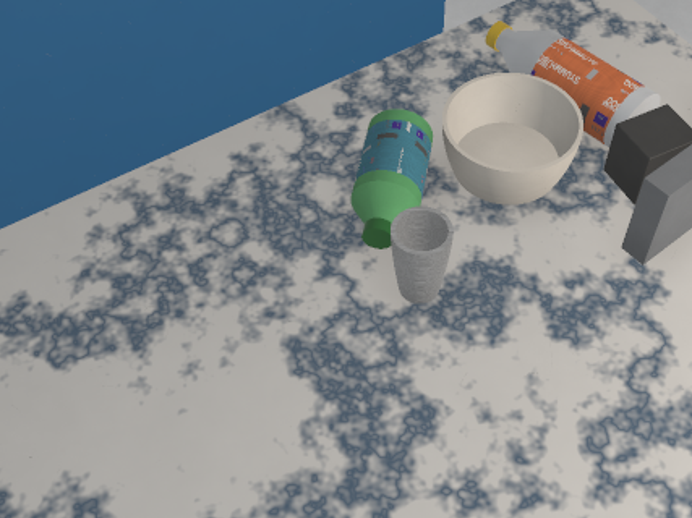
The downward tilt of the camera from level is 53°.
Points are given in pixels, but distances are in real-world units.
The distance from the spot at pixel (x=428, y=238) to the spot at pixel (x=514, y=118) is 22 cm.
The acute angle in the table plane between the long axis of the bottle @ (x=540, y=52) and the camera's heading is 40°.
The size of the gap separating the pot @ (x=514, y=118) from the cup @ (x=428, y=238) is 9 cm.
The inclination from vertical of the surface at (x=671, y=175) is 90°.
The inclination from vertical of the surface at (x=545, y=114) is 13°.
